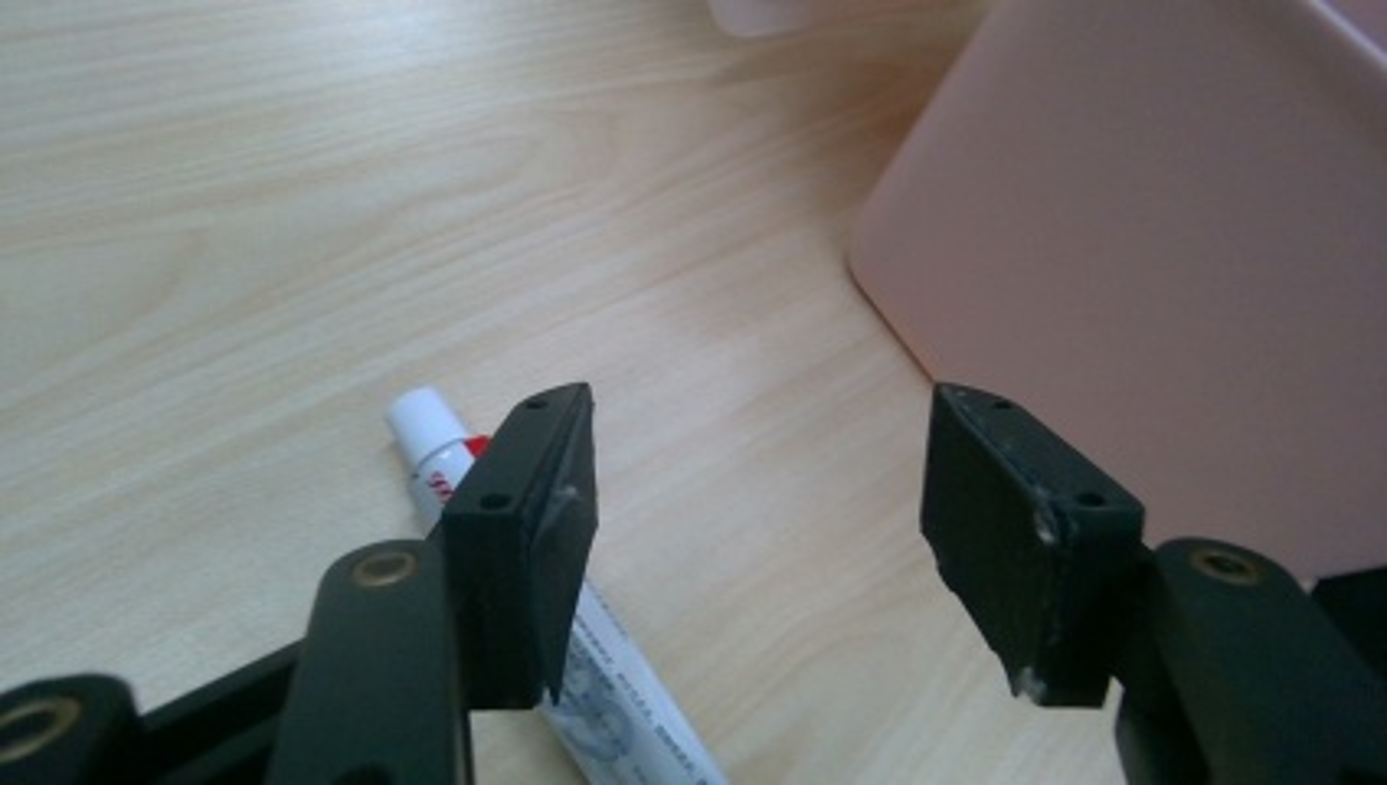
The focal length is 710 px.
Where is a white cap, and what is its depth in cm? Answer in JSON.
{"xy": [426, 426], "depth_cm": 15.4}
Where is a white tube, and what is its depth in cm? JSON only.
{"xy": [623, 727], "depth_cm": 13.5}
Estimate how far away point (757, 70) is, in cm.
26.5
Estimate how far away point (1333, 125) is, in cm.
11.7
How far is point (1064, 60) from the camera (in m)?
0.145
